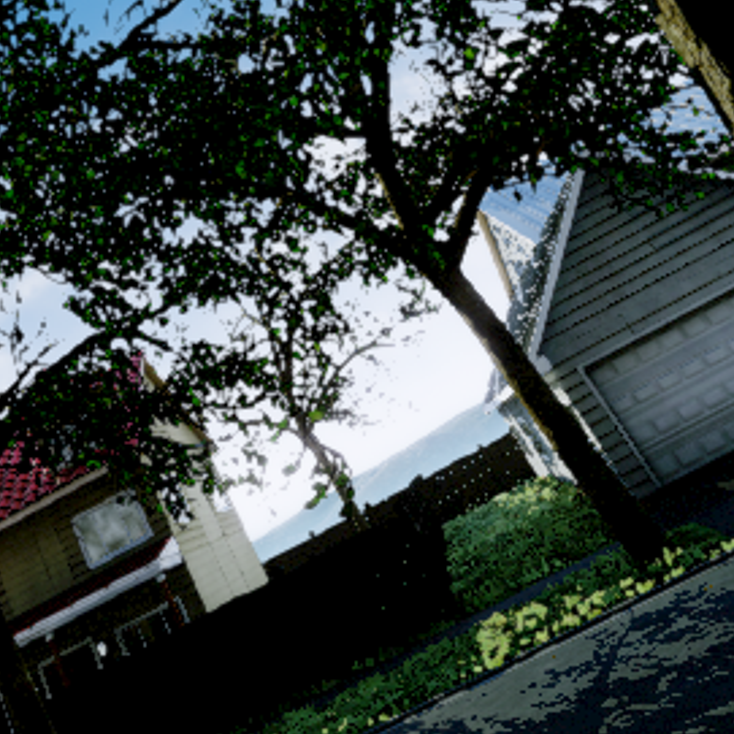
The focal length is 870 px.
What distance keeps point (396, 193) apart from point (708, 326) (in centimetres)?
666

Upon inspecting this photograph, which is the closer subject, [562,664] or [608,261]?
[562,664]

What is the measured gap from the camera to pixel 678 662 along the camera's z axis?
35.6ft

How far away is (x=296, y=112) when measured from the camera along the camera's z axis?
1004 cm

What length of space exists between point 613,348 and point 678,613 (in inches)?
280

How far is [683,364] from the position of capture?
18813 mm

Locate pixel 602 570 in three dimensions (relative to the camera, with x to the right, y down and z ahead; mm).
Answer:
(3362, 2841, 15475)

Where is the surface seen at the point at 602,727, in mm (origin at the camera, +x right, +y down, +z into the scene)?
(2083, 3280, 10102)

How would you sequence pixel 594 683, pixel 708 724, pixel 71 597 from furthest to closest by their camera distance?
pixel 71 597, pixel 594 683, pixel 708 724

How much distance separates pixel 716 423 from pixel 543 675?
7830 mm

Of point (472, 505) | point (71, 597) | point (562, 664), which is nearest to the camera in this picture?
point (562, 664)

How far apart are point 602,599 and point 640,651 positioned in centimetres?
283

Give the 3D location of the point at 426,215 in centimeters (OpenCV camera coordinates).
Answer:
(100, -289, 1628)

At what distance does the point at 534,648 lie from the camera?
14.2 m

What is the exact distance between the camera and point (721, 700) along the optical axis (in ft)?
30.8

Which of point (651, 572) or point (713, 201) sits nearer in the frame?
point (651, 572)

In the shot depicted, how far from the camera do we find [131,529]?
79.7 feet

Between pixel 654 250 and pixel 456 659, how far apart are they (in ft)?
29.0

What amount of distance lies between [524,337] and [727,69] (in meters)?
15.4

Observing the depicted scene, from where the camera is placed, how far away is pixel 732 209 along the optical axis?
1884 cm

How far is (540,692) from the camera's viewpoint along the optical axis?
40.1 ft

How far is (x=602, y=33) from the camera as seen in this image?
55.7 feet

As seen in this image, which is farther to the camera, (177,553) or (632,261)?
(177,553)
